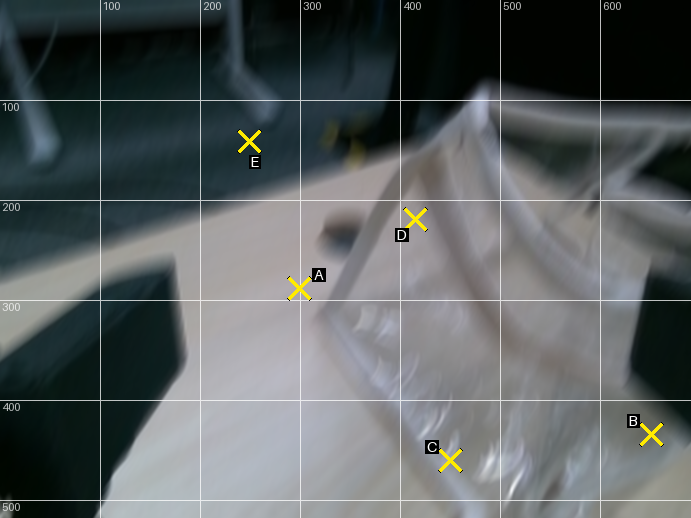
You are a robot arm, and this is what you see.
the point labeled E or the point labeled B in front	The point labeled B.
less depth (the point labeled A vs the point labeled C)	The point labeled C.
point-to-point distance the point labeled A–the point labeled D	13.9 cm.
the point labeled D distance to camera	43.3 cm.
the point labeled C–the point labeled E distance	153.7 cm.
